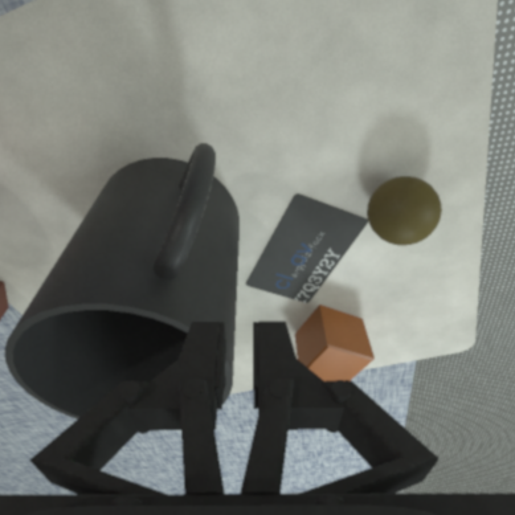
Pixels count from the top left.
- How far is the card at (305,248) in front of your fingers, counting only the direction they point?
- Roughly 12.7 centimeters.
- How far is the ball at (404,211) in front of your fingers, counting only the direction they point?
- Roughly 9.2 centimeters.
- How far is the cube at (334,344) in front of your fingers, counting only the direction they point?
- Roughly 9.0 centimeters.
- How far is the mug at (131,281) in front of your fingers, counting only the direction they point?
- Roughly 2.6 centimeters.
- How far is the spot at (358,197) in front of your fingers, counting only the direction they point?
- Roughly 12.7 centimeters.
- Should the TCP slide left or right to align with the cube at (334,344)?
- I'd say right.
